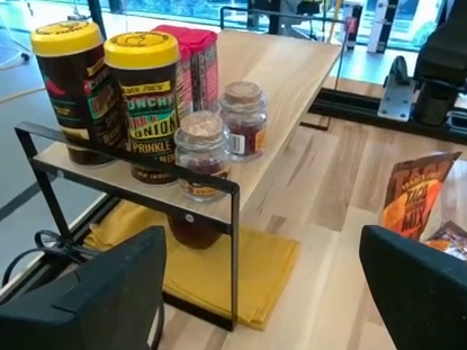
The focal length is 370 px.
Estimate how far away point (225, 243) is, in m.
0.43
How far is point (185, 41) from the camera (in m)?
0.31
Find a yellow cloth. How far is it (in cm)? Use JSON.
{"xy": [196, 281], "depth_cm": 38.9}
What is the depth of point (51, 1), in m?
3.65
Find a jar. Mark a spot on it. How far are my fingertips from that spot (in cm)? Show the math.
Where the fingertips would meet: at (258, 248), depth ~ 11.0 cm
Jar: at (244, 97), depth ~ 30.1 cm
Forward = object depth - fingertip depth = 30.1 - 11.0 = 19.1 cm
Right of the fingertips ~ 0.7 cm
Down from the fingertips ~ -9.1 cm
Total distance = sqrt(forward**2 + right**2 + down**2) = sqrt(19.1**2 + 0.7**2 + (-9.1)**2) = 21.2 cm
